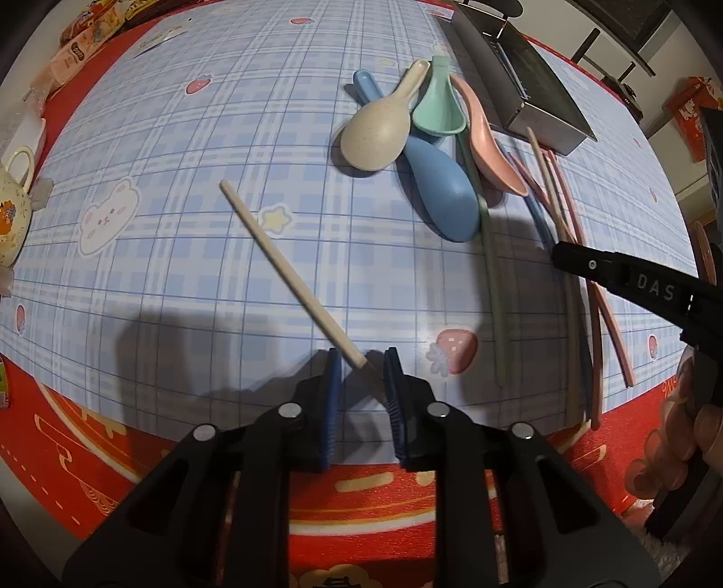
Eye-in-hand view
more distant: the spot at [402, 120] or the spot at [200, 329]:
The spot at [402, 120].
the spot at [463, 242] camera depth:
155 millimetres.
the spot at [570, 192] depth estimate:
184 millimetres.
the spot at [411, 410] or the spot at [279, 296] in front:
The spot at [411, 410].
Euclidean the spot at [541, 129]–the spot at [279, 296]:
246 millimetres.
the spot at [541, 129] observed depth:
174 millimetres.
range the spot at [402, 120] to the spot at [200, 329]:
168 millimetres.
